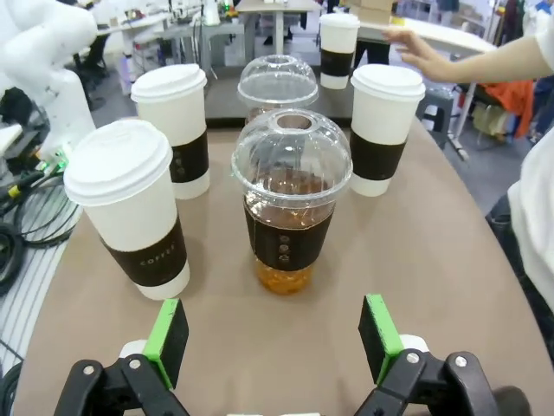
The point at <86, 148> vs the point at <474, 150>: is the first one nearer the camera?
Yes

The point at <145, 297> vs the point at <104, 156>: is the first one nearer the camera?
No

The point at <241, 249> vs the point at <456, 90>: is the first one nearer the camera?
Yes

How far is it from the point at <442, 73> over to the point at <241, 249>? Tell me briefly.
My estimate is 0.493 metres.

I'd like the distance from the camera to the point at <442, 73>. Tell me briefly.
About 0.496 metres from the camera.

